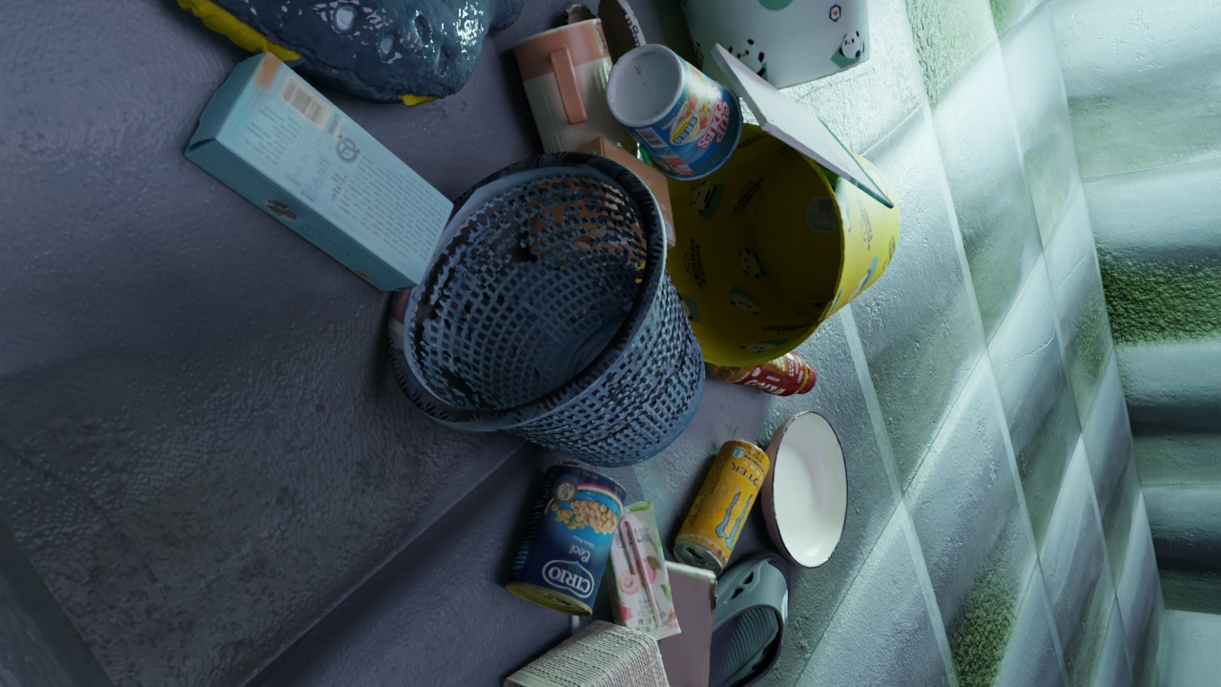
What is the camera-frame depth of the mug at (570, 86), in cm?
76.9
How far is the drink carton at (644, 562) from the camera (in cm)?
80.5
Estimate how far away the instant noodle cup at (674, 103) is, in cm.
75.9
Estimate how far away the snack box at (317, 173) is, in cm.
61.0
